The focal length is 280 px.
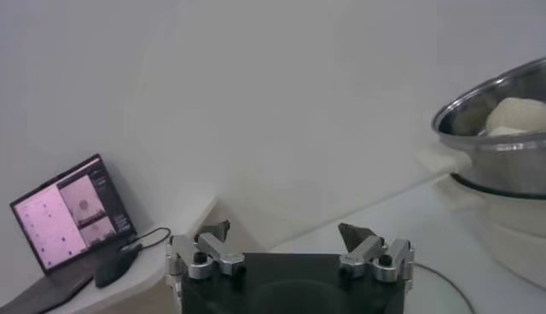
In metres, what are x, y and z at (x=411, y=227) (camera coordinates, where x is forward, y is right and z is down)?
(0.574, 0.284, 0.135)

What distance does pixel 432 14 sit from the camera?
622 mm

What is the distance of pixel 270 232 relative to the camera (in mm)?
791

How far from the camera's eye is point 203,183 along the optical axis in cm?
78.5

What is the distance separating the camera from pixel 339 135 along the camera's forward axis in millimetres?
706

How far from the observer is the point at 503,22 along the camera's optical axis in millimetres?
614

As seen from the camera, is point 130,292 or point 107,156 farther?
point 107,156

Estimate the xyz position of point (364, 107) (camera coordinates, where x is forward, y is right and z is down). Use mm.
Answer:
(684, 223, -132)

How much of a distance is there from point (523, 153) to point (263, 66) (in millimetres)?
543

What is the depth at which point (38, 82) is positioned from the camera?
2.552ft

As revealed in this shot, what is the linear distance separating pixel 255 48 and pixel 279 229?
480mm

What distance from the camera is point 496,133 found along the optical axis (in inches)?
13.76

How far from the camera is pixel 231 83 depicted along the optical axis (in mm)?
709

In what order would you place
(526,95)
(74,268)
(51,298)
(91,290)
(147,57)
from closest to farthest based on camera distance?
(526,95) → (91,290) → (51,298) → (147,57) → (74,268)

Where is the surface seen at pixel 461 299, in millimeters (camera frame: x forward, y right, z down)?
(379, 257, 188)

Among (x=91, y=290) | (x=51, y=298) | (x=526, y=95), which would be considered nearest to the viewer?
(x=526, y=95)

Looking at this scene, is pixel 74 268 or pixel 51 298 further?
pixel 74 268

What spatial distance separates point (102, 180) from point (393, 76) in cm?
82.3

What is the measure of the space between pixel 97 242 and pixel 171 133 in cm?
40.7

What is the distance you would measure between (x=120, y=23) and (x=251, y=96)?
15.04 inches

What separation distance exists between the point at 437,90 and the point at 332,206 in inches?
14.88

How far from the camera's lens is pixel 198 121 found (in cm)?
74.4

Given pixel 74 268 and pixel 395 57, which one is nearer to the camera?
pixel 395 57
